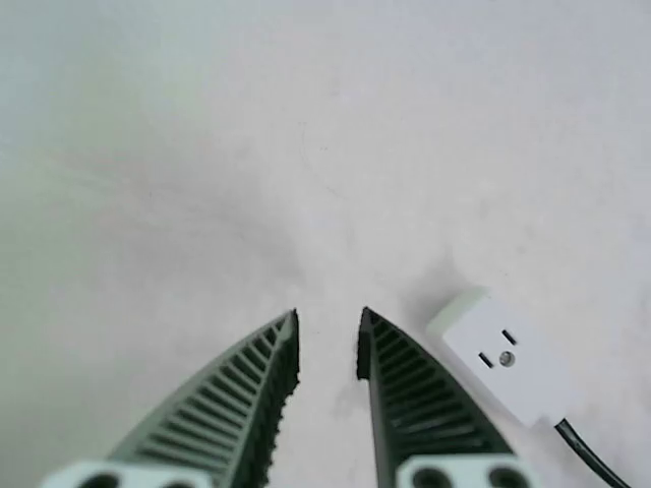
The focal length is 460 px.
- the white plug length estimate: 54mm
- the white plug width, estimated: 27mm
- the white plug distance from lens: 155mm
